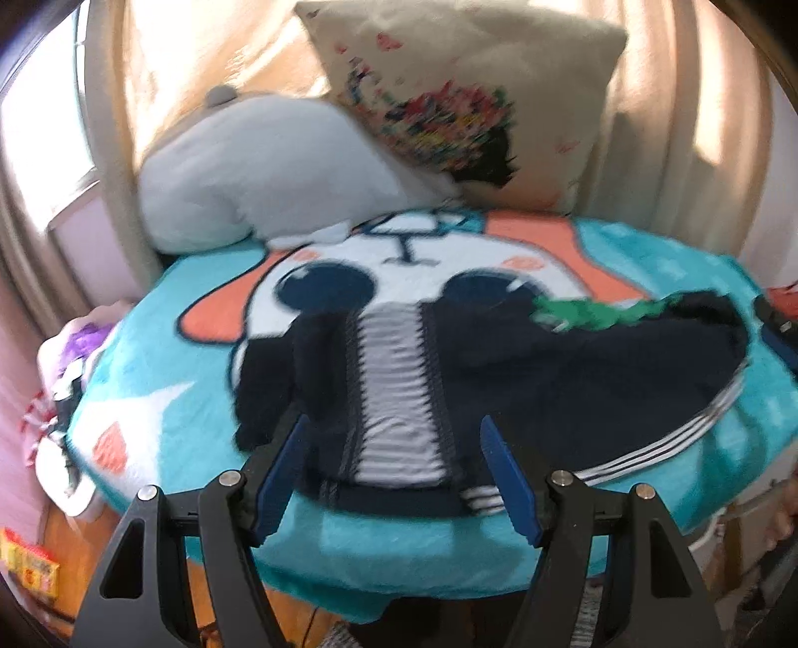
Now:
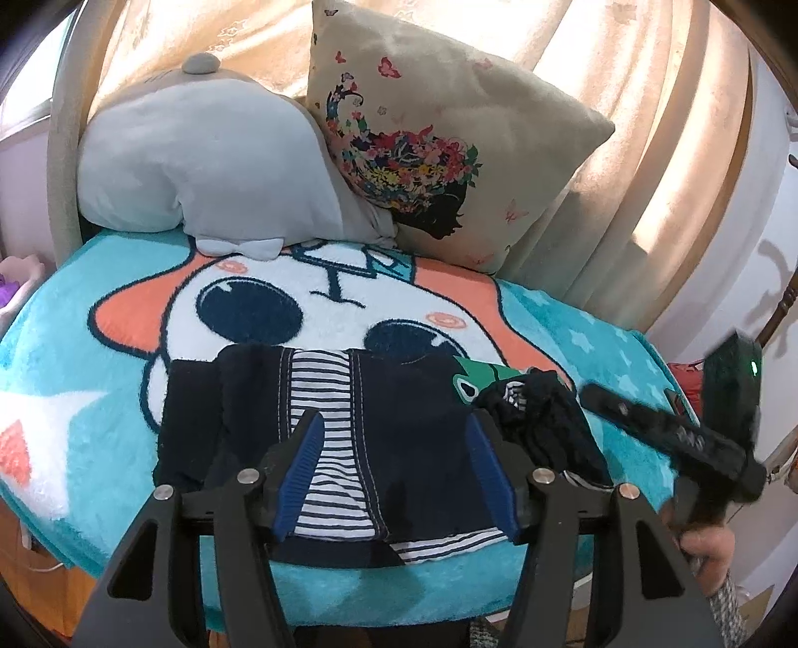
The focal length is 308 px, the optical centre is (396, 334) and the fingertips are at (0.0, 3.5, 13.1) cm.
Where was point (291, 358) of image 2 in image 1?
[356, 318]
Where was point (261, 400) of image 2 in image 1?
[332, 360]
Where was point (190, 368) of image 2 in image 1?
[263, 345]
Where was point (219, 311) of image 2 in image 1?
[297, 294]
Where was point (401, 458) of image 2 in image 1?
[484, 393]
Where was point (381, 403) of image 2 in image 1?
[456, 346]
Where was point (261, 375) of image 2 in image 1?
[329, 339]
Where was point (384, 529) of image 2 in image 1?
[457, 470]
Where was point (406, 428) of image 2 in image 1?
[485, 365]
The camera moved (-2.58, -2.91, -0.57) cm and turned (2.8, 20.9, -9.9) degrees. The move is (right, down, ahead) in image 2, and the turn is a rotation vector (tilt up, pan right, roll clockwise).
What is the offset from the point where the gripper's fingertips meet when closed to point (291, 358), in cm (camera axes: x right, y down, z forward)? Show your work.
Same point in image 1: (356, 318)
Lens distortion: too large to triangulate
Estimated depth ≈ 18.7 cm
Right of the camera ≈ -6.7 cm
Down from the camera ≈ 1.5 cm
Offset = (right, down, depth) − fingertips = (-6.7, 1.5, 18.7) − (0.0, 3.5, 13.1) = (-6.7, -2.0, 5.6) cm
Between the fingers? no
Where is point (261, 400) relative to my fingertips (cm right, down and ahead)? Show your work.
Same point in image 1: (332, 360)
Lens distortion: too large to triangulate
Estimated depth ≈ 16.7 cm
Right of the camera ≈ -8.0 cm
Down from the camera ≈ 3.9 cm
Offset = (right, down, depth) − fingertips = (-8.0, 3.9, 16.7) − (0.0, 3.5, 13.1) = (-8.0, 0.4, 3.6) cm
Between the fingers? no
